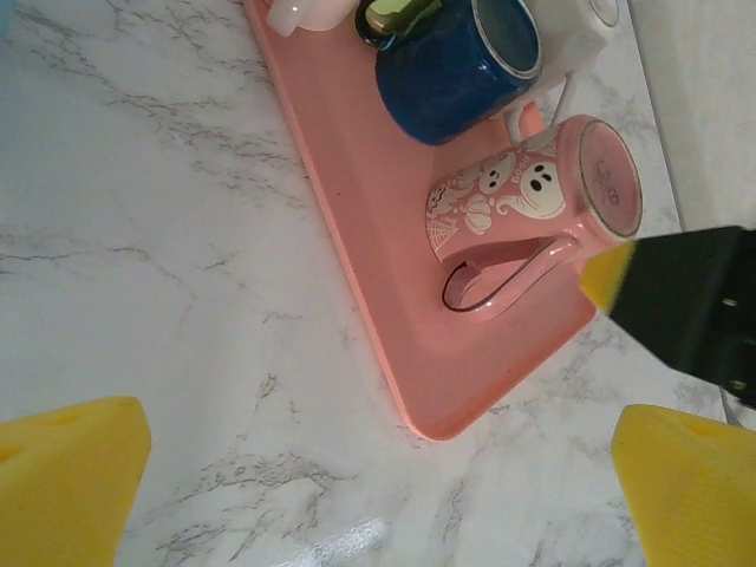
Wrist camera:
Trading the positions of the white mug seen at (313, 20) and the pink ghost-print mug seen at (555, 200), which of them, the white mug seen at (313, 20) or the pink ghost-print mug seen at (555, 200), moves to the left?
Answer: the pink ghost-print mug
If the pink ghost-print mug seen at (555, 200) were nudged toward the picture's centre line, which way would it travel, left or right?
Answer: left
Which direction, as seen by the camera, would carry the white mug seen at (313, 20) away from the dark blue mug seen at (468, 58) rather than toward it: right or left?
Answer: left
